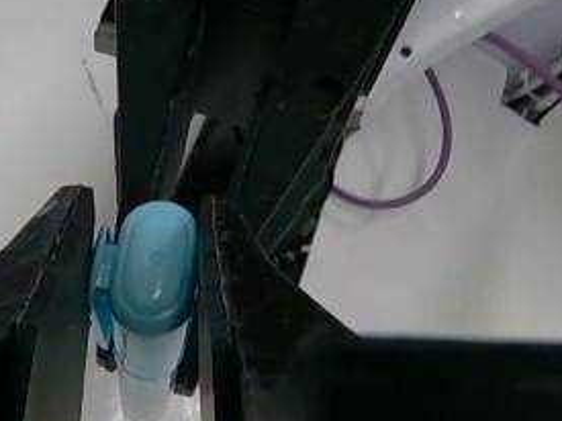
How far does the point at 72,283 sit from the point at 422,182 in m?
0.633

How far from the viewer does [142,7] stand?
0.164m

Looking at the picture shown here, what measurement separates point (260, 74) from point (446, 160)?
542 millimetres

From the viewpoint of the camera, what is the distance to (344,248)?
0.641 meters

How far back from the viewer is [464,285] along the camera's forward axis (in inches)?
27.03

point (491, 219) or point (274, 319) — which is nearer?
point (274, 319)

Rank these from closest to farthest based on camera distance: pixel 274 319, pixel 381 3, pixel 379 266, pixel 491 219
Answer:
pixel 274 319 < pixel 381 3 < pixel 379 266 < pixel 491 219

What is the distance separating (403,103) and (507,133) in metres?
0.121

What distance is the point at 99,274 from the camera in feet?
0.332

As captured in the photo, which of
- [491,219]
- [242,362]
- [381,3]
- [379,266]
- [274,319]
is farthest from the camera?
[491,219]

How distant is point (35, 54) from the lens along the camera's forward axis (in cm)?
57.4

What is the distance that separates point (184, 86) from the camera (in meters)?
0.177

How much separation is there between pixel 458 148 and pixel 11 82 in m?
0.409

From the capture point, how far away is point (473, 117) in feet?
2.573

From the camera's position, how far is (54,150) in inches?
21.60

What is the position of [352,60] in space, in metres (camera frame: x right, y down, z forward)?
(0.015, -0.031, 0.168)

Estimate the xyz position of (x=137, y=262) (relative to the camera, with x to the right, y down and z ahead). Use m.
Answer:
(-0.023, 0.008, 0.126)

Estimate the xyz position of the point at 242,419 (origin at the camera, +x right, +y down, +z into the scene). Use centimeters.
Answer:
(-0.2, 0.8, 3.3)

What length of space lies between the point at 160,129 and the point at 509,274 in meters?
0.588

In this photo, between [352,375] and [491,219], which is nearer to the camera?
[352,375]

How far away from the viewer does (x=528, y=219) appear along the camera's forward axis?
29.92 inches

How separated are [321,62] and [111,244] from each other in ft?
0.242

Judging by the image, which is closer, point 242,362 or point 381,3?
point 242,362
